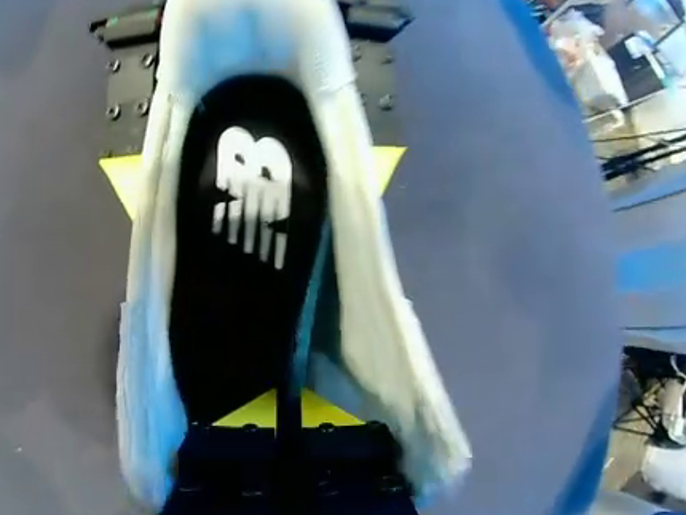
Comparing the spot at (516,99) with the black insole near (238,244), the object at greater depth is the spot at (516,99).
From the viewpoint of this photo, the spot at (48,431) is 5in away.
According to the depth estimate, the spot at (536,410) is 8in from the camera.
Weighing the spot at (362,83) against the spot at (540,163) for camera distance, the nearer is the spot at (362,83).
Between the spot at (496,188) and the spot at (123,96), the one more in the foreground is the spot at (123,96).
